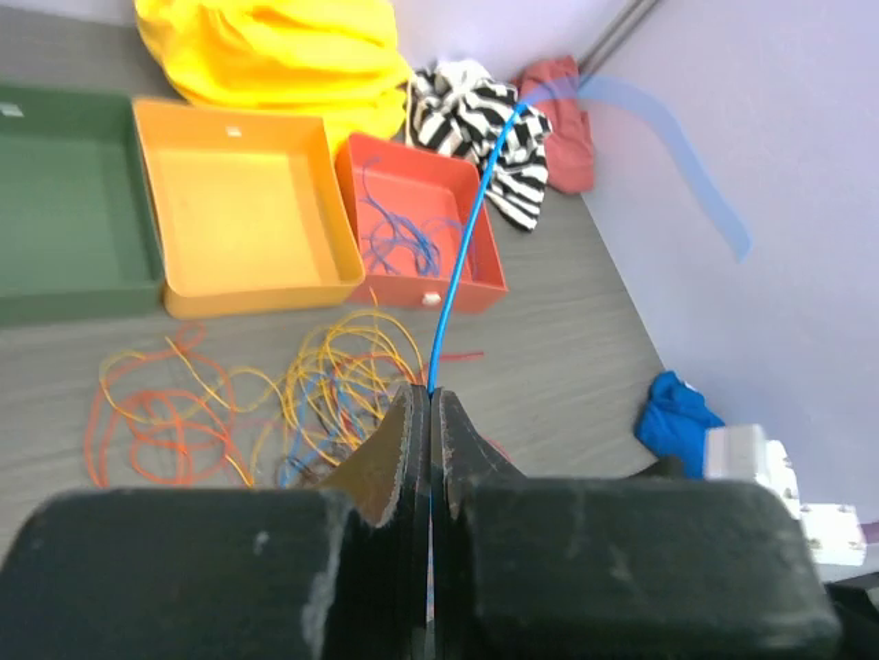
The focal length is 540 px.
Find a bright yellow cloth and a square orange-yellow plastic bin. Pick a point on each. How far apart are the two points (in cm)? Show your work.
Bright yellow cloth: pixel (319, 58), depth ≈ 58.0 cm
Square orange-yellow plastic bin: pixel (254, 233), depth ≈ 56.6 cm
Gap across the image ≈ 20.2 cm
Depth gap = 58.0 − 56.6 = 1.4 cm
Distance = √(gap across the image² + depth gap²) = √(20.2² + 1.4²) = 20.2 cm
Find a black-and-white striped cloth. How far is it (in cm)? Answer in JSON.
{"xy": [459, 110], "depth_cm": 75.1}
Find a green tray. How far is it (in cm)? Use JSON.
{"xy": [80, 257], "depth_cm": 47.5}
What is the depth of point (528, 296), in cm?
74.6
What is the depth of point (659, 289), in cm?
87.1
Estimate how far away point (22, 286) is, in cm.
44.4
